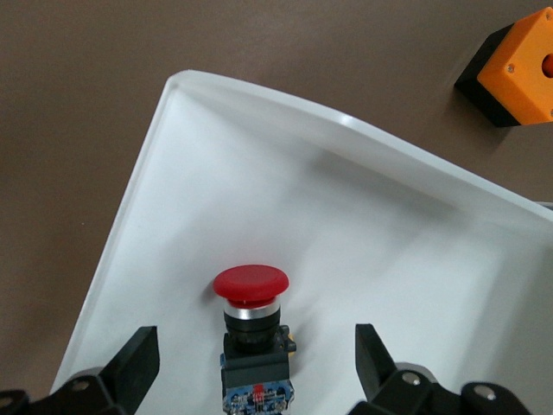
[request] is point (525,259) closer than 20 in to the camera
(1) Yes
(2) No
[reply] 1
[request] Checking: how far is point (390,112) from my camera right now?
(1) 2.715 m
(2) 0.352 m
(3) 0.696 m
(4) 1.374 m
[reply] 2
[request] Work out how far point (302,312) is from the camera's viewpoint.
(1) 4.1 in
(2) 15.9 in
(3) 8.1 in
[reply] 3
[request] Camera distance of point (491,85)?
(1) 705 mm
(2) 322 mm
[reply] 2
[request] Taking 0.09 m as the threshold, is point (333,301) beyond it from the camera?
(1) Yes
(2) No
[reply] 1
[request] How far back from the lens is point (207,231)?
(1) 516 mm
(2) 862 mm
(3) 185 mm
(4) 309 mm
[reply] 3
